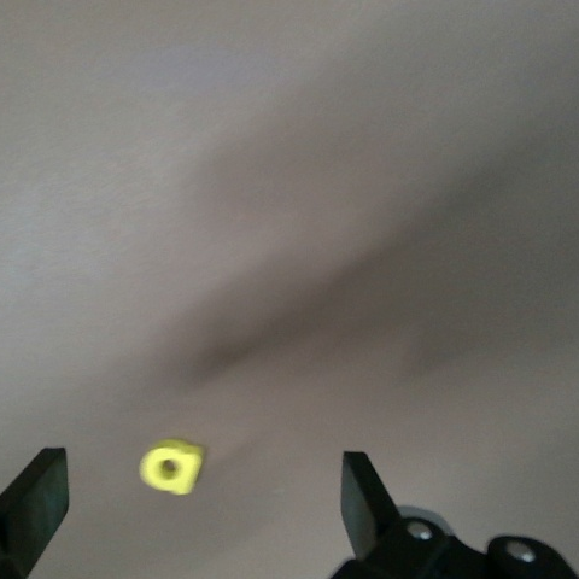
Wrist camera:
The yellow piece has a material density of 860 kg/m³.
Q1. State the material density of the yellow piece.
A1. 860 kg/m³

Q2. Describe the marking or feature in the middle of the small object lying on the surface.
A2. It has a round hole through its middle.

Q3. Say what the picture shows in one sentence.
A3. A small yellow piece with a round hole lies on a plain, pale surface with soft shadows, with two dark gripper fingers at the bottom edge of the view.

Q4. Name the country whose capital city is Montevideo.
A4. Montevideo is the capital of Uruguay.

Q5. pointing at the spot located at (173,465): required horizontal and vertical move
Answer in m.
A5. 0.022 to the left and 0.035 down

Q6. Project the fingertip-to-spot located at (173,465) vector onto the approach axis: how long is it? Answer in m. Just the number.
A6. 0.065

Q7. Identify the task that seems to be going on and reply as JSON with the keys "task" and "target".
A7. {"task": "reaching towards a small object, perhaps to pick it up", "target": "small yellow piece with a hole"}

